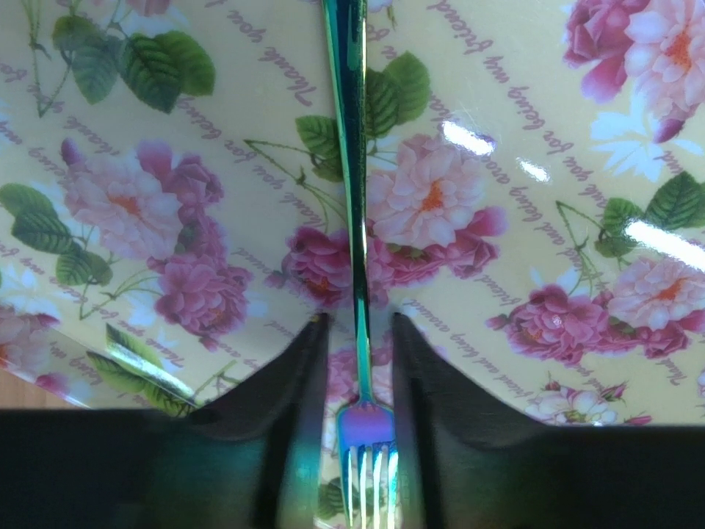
Operator: Looking at this photo, what's the depth of the floral mat at column 570, row 177? [inches]
Robot: 4.9 inches
Operator: Looking at this photo, what's the depth of the surface at column 573, row 411? [inches]
Robot: 6.8 inches
Operator: Looking at this photo, what's the depth of the surface at column 384, row 86? [inches]
Robot: 4.5 inches
Operator: Looking at this photo, what's the depth of the green fork at column 351, row 165? [inches]
Robot: 4.8 inches
Operator: Looking at this photo, what's the depth of the surface at column 160, row 102? [inches]
Robot: 4.7 inches
Operator: Looking at this photo, what's the depth of the surface at column 221, row 74? [inches]
Robot: 4.5 inches
Operator: Judging by depth only, is the surface at column 510, row 220 nearer to the viewer than the surface at column 250, row 419? Answer yes or no.
Robot: No
